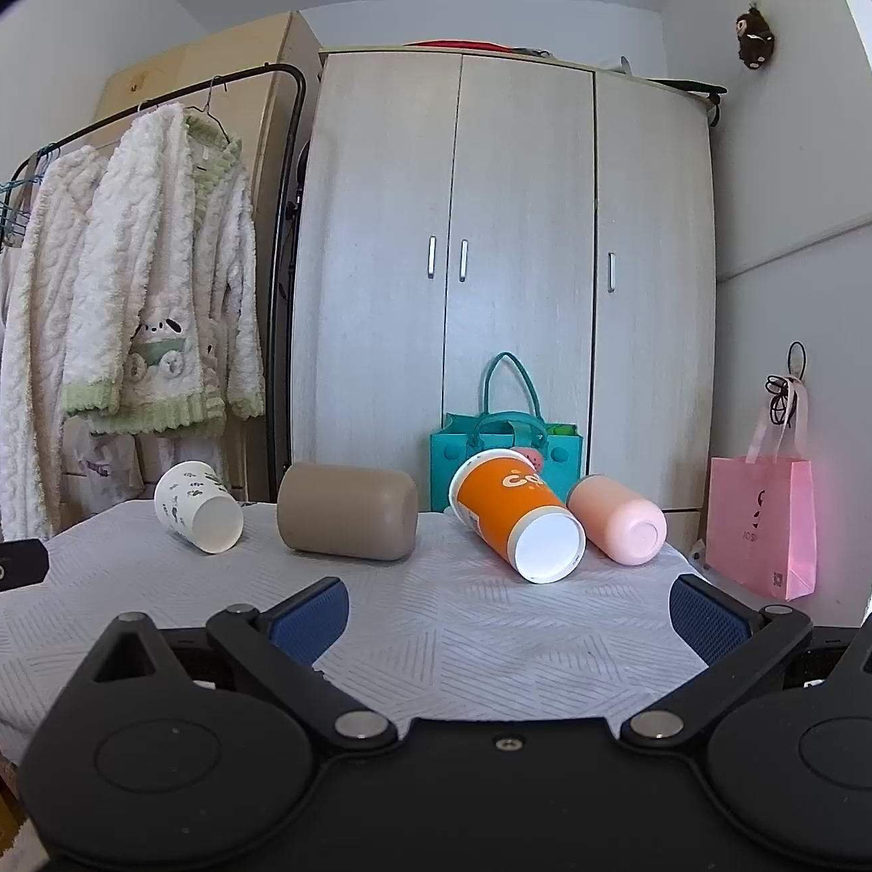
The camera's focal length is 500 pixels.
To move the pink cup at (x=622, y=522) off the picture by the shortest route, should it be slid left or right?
right
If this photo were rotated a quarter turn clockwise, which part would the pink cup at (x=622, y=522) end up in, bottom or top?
bottom
